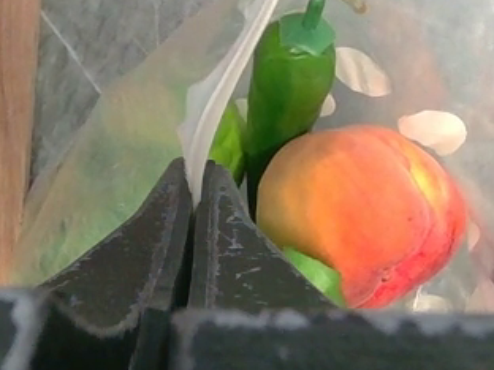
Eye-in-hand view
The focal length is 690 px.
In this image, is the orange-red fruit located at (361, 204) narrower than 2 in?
no
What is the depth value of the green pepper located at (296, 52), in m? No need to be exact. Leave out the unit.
0.24
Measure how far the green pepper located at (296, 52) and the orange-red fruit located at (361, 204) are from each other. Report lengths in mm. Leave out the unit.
58
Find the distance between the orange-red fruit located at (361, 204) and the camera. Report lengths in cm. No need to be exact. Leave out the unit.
24
